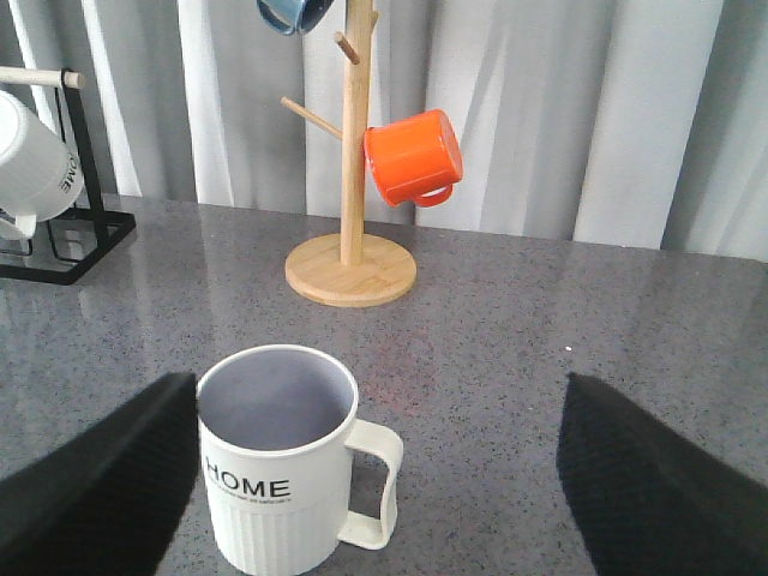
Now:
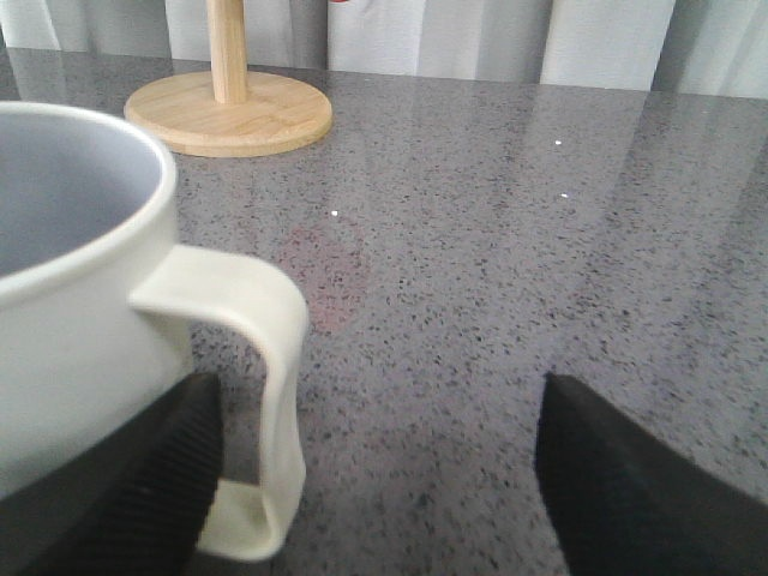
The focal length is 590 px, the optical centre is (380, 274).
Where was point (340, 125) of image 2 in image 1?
[421, 279]
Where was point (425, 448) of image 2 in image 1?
[455, 510]
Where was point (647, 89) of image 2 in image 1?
[657, 247]
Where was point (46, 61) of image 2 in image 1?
[226, 217]
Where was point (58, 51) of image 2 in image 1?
[233, 207]
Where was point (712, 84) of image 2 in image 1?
[710, 245]
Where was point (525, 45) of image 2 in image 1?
[561, 210]
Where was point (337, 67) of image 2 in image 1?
[421, 223]
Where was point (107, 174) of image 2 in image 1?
[321, 378]
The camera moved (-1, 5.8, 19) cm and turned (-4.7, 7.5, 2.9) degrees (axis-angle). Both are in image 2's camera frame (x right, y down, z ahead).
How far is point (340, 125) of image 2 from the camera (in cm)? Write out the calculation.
Match in image 1: (421, 279)
Lens distortion: small
Without the rotation = (421, 279) rotated by (4.7, -7.5, -2.9) degrees = (343, 230)
Parallax in y = 230 - 125 = 105 px
Pixels from centre = 230 - 274 = -44 px
Depth = (focal length × move down - pixels from centre × move ahead) / parallax = (590 × 5.8 - (-44) × 19) / 105 = (3422 - (-836)) / 105 = 4258 / 105 = 40.6 cm
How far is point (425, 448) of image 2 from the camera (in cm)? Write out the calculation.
Match in image 1: (455, 510)
Lens distortion: small
Without the rotation = (455, 510) rotated by (4.7, -7.5, -2.9) degrees = (387, 452)
Parallax in x = 387 - 425 = -38 px
Pixels from centre = 387 - 380 = 7 px
Depth = (focal length × move right - pixels from centre × move ahead) / parallax = (590 × (-1) - 7 × 19) / (-38) = (-590 - 133) / (-38) = -723 / (-38) = 19.0 cm
